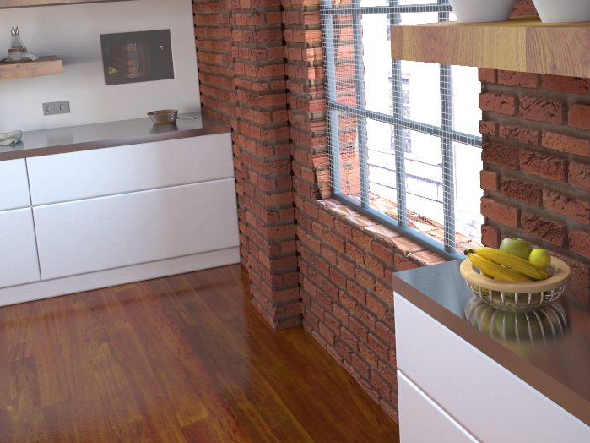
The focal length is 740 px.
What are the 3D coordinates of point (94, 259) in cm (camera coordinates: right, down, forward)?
(-115, 21, 426)

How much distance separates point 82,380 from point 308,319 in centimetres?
106

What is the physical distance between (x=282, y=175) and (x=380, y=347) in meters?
0.99

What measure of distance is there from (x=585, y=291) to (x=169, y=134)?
2.94 m

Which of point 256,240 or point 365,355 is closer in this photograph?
point 365,355

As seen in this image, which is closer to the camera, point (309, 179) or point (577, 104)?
point (577, 104)

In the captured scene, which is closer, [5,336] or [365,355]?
[365,355]

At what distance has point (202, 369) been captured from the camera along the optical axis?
3339 millimetres

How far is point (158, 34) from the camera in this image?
15.6ft

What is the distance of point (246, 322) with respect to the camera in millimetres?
3777

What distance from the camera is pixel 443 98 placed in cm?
231

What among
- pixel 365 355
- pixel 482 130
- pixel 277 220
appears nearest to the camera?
pixel 482 130

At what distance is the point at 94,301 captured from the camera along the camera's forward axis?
4.16m

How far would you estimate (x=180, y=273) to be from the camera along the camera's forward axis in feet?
14.7

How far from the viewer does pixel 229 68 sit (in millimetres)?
4217

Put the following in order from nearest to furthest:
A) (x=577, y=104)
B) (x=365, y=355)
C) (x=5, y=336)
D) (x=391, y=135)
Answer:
(x=577, y=104) < (x=365, y=355) < (x=5, y=336) < (x=391, y=135)

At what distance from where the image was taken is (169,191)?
4322mm

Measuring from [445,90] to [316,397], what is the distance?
54.8 inches

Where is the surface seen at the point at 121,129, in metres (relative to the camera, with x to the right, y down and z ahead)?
(-1.05, -0.55, 4.43)

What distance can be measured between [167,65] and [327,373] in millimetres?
2510

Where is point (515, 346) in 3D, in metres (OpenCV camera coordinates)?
(0.42, 0.24, 1.49)

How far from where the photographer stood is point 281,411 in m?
2.98

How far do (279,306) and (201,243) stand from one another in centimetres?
99
